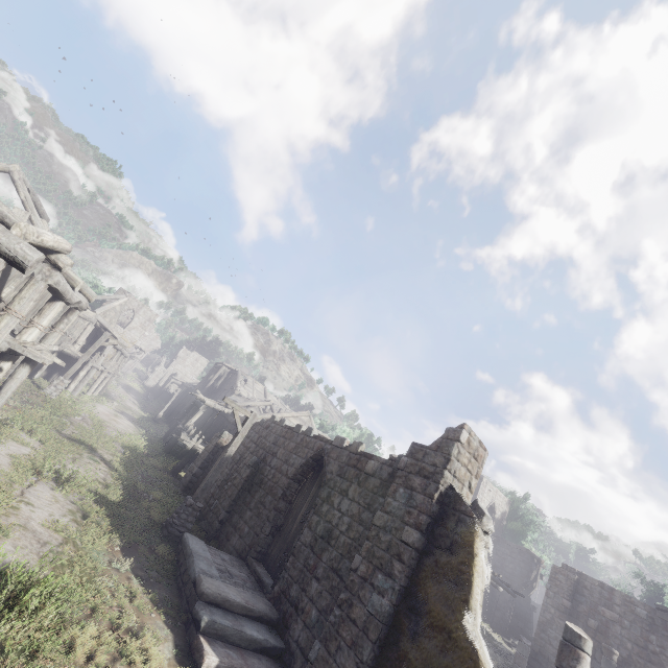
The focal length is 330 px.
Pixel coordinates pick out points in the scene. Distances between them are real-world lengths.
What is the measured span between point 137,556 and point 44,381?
2037 centimetres

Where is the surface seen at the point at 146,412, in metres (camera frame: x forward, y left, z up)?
(44.12, 24.75, -10.41)

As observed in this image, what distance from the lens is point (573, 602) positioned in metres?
19.3

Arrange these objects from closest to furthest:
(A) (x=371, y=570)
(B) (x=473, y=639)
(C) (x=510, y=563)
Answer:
(B) (x=473, y=639), (A) (x=371, y=570), (C) (x=510, y=563)

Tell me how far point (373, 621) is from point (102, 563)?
20.4 feet

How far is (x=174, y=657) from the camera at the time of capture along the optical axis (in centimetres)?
646

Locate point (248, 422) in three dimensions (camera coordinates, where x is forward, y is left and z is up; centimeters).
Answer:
(1292, 329, -341)

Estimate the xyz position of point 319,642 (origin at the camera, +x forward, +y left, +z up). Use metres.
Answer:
(7.12, 0.30, -6.57)

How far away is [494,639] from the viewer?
2291cm

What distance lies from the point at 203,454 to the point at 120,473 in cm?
553

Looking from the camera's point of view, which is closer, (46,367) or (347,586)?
(347,586)

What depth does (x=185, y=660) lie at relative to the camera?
655cm

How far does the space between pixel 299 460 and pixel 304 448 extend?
49 cm

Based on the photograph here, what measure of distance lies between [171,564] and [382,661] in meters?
6.12

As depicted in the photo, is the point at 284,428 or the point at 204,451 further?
the point at 204,451

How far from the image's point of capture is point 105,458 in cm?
1427

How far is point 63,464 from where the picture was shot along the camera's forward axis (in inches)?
397

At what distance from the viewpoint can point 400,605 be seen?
6734 mm

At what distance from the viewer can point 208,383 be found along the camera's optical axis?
147ft

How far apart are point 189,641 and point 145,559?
2862 millimetres

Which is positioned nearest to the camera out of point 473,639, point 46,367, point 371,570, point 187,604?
point 473,639

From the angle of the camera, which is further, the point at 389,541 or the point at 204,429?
the point at 204,429

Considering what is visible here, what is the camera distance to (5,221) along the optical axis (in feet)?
29.3
